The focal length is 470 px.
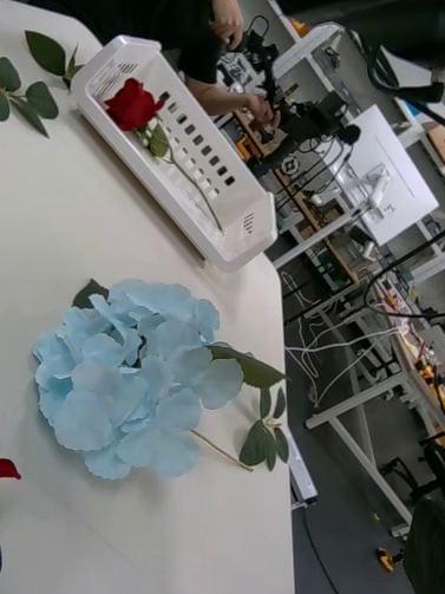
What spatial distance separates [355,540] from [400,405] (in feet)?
9.285

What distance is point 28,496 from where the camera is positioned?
0.906ft

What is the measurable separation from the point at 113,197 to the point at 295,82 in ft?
17.152

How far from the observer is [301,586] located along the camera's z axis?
6.228 ft

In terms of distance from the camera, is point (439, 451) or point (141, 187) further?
point (439, 451)

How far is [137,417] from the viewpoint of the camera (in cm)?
30.5

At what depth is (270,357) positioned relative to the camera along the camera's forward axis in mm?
765

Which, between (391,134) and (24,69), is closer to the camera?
(24,69)

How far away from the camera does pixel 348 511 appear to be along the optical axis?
2.682 meters

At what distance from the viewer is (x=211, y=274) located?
0.749m

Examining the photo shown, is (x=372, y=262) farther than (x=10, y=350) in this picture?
Yes

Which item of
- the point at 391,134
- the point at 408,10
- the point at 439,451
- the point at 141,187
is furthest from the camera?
the point at 439,451

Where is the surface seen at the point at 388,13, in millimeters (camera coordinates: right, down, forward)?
(83, -142, 229)

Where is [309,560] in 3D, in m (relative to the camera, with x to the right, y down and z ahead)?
(0.383, 1.159, 2.064)

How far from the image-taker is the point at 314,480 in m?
2.545

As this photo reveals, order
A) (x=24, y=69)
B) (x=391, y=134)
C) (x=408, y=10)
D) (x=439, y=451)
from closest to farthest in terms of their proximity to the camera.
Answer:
(x=408, y=10), (x=24, y=69), (x=391, y=134), (x=439, y=451)

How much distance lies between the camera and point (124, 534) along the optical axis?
321mm

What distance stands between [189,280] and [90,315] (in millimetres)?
319

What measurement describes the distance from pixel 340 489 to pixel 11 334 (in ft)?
9.216

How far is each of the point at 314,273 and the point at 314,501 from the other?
109.90 inches

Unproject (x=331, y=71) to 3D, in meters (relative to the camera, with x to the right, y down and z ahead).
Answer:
(1.216, -2.533, 5.144)

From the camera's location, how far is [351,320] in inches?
170.43

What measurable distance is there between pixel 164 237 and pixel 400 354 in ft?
7.927
